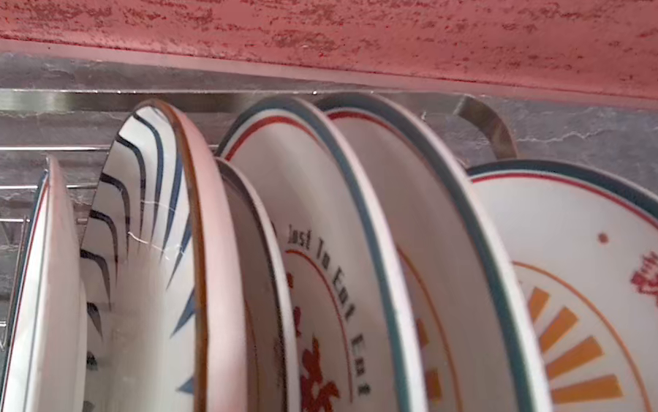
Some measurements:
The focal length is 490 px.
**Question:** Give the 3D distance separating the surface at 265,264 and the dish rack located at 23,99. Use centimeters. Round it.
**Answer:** 16

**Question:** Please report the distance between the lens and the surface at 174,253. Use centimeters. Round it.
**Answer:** 12

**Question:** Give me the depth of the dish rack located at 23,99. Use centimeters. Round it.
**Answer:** 21

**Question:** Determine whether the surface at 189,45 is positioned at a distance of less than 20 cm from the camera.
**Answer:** No.

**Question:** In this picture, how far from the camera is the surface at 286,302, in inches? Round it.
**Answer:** 5

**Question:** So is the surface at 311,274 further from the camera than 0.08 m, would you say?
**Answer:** Yes.

